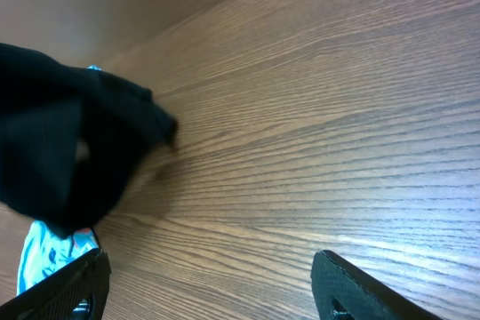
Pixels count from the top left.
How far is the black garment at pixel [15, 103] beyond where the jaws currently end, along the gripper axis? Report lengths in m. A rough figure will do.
0.18 metres
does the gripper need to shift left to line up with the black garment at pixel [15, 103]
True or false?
True
